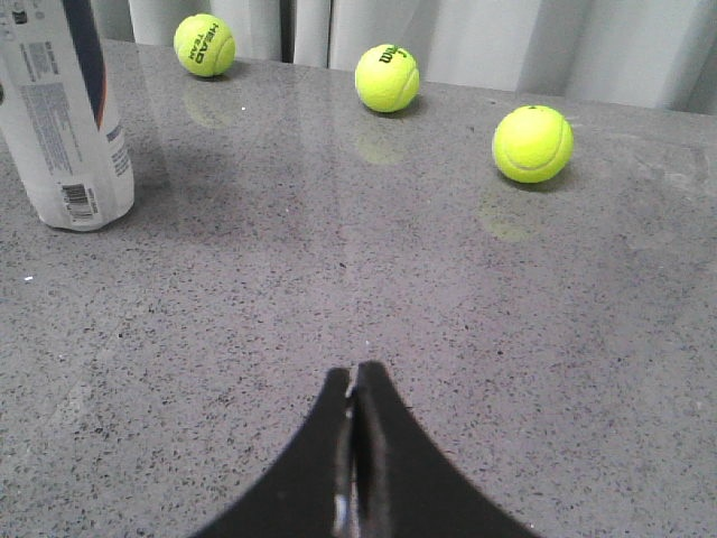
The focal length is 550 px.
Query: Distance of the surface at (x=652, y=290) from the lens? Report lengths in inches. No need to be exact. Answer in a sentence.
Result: Relative to the camera, the surface at (x=652, y=290) sits at a depth of 16 inches.
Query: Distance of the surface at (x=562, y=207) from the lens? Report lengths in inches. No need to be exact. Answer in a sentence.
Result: Relative to the camera, the surface at (x=562, y=207) sits at a depth of 19 inches.
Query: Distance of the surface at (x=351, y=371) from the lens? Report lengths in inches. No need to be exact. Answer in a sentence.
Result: Relative to the camera, the surface at (x=351, y=371) sits at a depth of 13 inches.
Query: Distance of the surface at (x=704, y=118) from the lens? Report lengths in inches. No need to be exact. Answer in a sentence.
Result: Relative to the camera, the surface at (x=704, y=118) sits at a depth of 25 inches.
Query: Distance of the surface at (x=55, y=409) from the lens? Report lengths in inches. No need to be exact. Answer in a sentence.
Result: Relative to the camera, the surface at (x=55, y=409) sits at a depth of 12 inches.
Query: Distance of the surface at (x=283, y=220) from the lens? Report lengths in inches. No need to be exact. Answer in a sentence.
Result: Relative to the camera, the surface at (x=283, y=220) sits at a depth of 17 inches.
